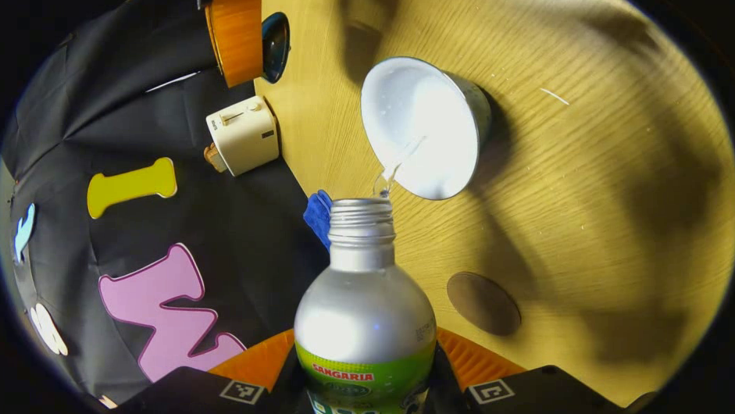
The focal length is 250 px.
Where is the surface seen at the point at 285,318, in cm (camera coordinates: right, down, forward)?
(-16.2, 24.8, 42.7)

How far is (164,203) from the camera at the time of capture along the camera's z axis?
0.46 m

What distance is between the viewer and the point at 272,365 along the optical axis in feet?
0.25

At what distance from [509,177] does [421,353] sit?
0.13 meters

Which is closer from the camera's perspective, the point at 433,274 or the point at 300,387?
the point at 300,387

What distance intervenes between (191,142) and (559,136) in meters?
0.77

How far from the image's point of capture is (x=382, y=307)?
3.00 inches

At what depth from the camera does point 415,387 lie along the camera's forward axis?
71mm

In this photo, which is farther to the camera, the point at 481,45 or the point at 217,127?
the point at 217,127

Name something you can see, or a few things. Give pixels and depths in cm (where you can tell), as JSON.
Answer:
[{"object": "wood-grain bench", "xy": [609, 164]}, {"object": "dark blue lid", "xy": [276, 47], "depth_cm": 13.2}, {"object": "water bottle", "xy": [365, 320]}, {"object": "round dark brown coaster", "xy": [483, 303], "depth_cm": 23.7}, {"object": "teacup", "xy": [426, 125], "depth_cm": 13.7}]

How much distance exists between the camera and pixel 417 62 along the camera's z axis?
0.314 feet

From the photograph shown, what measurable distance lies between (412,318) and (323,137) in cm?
33.8

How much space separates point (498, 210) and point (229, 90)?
75.9 centimetres

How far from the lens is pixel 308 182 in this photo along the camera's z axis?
552 millimetres

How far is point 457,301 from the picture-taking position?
28.6cm

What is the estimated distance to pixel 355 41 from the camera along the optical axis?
7.13 inches

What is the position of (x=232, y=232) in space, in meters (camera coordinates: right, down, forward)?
(-0.301, 0.062, 0.495)
